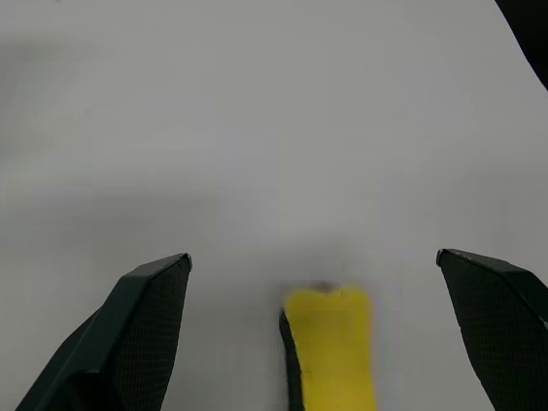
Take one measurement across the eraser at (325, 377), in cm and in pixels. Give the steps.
Real span ≈ 3.5 cm
Opposite edges: (287, 379), (372, 375)
Span in pixels = sqrt((372 - 287)^2 + (379 - 375)^2) = 85 px
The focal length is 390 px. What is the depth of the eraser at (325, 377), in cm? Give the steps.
Distance from the camera = focal length * real span / span in pixels = 390 * 3.5 / 85 = 16.1 cm
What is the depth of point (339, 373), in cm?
15.6
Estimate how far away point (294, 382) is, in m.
0.157
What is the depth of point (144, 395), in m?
0.071
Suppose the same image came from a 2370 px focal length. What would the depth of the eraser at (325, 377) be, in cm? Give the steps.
Distance from the camera = focal length * real span / span in pixels = 2370 * 3.5 / 85 = 97.6 cm
